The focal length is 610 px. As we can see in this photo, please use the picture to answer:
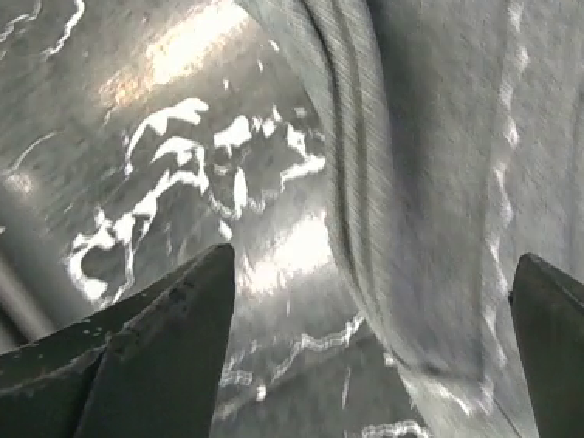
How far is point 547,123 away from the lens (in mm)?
185

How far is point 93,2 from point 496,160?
0.151 m

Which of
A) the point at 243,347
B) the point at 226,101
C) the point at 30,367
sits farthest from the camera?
the point at 243,347

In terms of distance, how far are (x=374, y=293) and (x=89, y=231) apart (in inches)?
4.61

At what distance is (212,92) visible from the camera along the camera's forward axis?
0.711 feet

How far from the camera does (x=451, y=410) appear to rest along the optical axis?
196mm

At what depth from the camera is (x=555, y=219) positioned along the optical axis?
0.633 ft

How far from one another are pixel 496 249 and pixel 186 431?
120mm

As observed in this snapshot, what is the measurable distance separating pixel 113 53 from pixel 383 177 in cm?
11.0

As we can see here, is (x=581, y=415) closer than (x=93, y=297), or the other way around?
(x=581, y=415)

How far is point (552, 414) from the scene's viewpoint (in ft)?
0.365

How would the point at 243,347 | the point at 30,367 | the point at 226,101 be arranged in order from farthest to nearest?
the point at 243,347, the point at 226,101, the point at 30,367

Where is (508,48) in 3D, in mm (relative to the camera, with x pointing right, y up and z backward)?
(68, 54, -181)

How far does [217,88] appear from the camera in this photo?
21.6 cm

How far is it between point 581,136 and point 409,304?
0.078 m

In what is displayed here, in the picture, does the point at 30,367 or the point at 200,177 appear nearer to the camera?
the point at 30,367

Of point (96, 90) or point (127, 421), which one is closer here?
point (127, 421)

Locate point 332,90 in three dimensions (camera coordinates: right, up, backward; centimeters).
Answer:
(1.2, 3.8, -17.7)

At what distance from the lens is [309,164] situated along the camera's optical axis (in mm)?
213

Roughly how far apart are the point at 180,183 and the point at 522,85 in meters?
0.125

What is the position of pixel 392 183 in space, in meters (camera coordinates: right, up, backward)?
(0.031, 0.011, -0.187)

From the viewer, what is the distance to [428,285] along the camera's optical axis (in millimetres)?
199

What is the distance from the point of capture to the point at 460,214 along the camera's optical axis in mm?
195
